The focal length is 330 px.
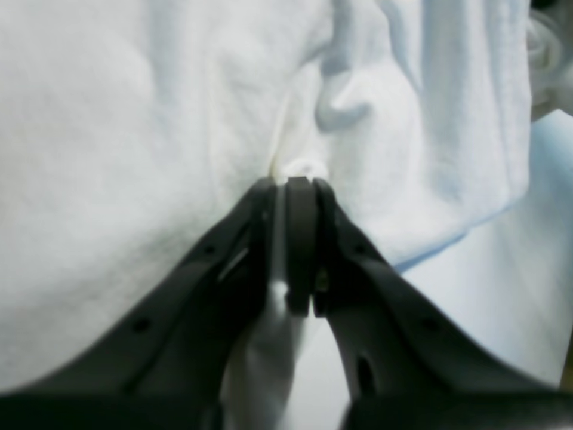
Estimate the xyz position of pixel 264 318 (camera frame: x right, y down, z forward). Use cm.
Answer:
(-0.7, 3.1, 9.8)

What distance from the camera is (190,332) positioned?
64 millimetres

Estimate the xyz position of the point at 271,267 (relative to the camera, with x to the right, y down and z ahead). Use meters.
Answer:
(-0.005, 0.016, 0.097)

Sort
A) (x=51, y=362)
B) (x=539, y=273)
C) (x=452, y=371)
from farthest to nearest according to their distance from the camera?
(x=539, y=273) → (x=51, y=362) → (x=452, y=371)

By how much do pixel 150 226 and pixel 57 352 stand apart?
42mm

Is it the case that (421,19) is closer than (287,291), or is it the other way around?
(287,291)

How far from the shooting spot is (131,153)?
10.7cm

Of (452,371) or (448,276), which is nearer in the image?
(452,371)

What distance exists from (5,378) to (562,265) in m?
0.283

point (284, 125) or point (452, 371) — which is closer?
point (452, 371)

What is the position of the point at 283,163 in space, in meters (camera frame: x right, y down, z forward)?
(-0.001, -0.021, 0.132)

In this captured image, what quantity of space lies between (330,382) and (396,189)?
0.085 m

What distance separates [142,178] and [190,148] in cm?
1.8

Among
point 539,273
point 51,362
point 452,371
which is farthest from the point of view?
point 539,273

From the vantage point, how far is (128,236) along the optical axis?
0.328 ft

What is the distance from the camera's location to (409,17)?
17.3 centimetres

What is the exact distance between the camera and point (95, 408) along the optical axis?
1.49 inches

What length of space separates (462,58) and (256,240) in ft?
0.502

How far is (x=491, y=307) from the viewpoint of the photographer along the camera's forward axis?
6.56 inches

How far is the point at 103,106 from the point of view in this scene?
0.107 metres

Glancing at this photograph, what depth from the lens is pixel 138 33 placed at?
0.116 m

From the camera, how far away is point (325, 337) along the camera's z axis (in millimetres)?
117

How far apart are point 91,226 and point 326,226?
69 millimetres
